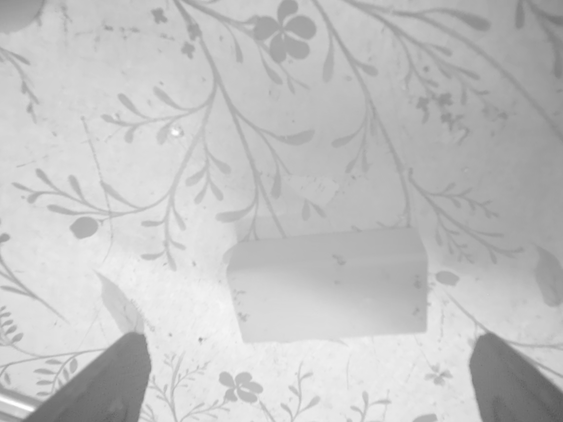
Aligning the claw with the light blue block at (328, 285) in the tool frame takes 0.006 m right and 0.011 m up.
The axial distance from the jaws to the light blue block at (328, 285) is 0.012 m.
